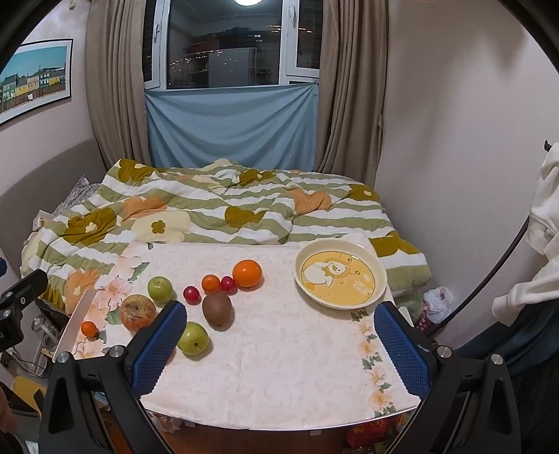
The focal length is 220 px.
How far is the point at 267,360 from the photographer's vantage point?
30.5 centimetres

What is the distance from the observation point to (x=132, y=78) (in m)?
1.01

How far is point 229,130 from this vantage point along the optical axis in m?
1.53

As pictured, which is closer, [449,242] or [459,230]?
[459,230]

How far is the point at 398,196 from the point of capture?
45.65 inches

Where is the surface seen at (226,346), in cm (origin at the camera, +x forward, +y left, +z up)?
(32.2, 8.7, -19.5)

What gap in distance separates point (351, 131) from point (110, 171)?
1591mm

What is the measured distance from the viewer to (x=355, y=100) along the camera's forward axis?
128.3cm

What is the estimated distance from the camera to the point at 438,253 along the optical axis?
2.625 ft

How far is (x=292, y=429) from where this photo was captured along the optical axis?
0.21m

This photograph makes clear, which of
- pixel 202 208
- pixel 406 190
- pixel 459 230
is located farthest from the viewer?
pixel 406 190

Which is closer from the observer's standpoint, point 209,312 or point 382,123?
point 209,312

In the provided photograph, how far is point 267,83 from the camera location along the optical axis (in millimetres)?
1377

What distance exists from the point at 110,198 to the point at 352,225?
128.5 cm

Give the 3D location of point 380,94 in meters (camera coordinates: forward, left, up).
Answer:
(1.189, -0.670, 0.897)

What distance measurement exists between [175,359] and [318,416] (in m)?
0.24

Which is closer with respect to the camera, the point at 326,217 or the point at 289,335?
the point at 289,335

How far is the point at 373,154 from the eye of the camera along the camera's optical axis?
1.39m

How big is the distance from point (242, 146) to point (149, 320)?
151.6cm

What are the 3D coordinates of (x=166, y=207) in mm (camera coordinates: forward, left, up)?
(1007, 559, 106)

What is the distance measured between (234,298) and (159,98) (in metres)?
1.67

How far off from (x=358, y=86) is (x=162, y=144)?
151.8 cm

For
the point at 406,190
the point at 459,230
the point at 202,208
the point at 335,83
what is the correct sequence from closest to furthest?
the point at 459,230 < the point at 202,208 < the point at 406,190 < the point at 335,83
